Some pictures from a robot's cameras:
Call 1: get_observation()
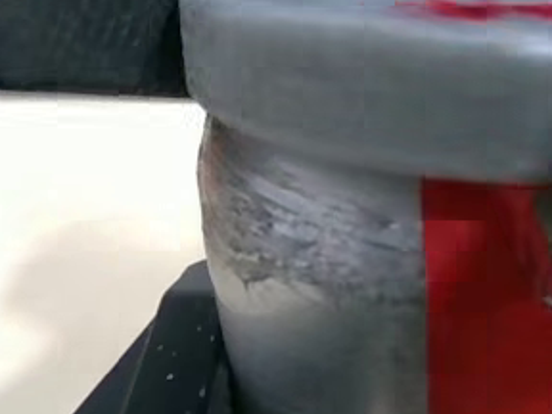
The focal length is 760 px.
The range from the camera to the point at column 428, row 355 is 6 cm.
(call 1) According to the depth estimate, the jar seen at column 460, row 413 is 6 cm from the camera.
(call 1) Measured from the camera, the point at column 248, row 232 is 6 cm away.
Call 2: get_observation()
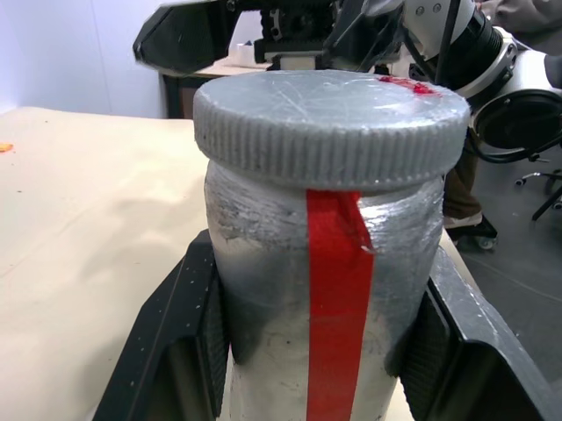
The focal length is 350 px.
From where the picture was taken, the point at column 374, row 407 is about 7 cm away.
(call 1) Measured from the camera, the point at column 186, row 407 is 7 cm away.
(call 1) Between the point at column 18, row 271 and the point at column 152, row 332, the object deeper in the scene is the point at column 18, row 271.
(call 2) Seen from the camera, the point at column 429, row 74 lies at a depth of 26 cm.
